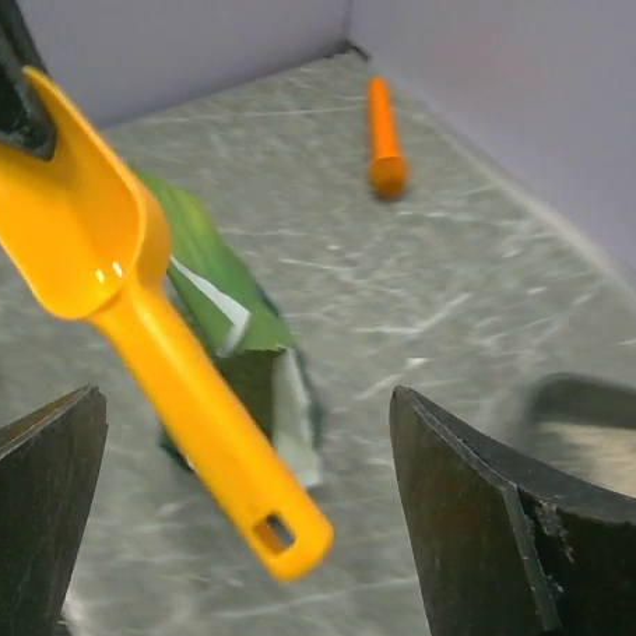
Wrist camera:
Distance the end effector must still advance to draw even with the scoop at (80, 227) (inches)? 3.9
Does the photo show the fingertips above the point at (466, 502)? yes
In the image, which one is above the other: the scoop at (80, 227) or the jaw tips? the scoop at (80, 227)
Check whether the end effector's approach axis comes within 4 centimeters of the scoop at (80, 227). no
